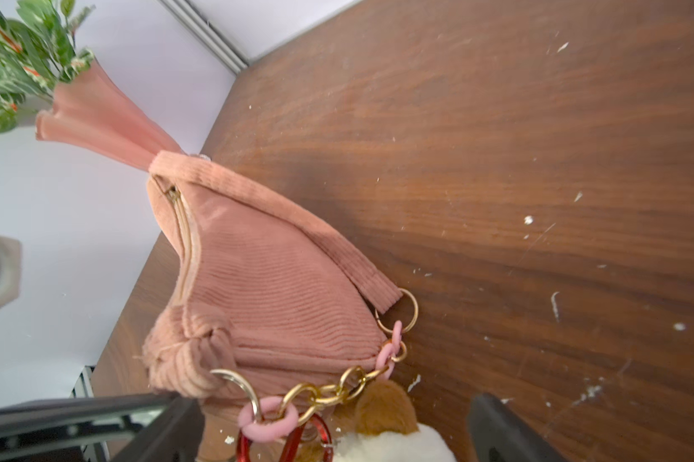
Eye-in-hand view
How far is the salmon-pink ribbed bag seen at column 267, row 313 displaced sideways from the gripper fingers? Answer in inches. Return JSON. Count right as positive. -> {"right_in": -1.4}
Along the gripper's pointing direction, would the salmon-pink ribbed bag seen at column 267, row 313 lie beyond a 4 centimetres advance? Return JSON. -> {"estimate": true}
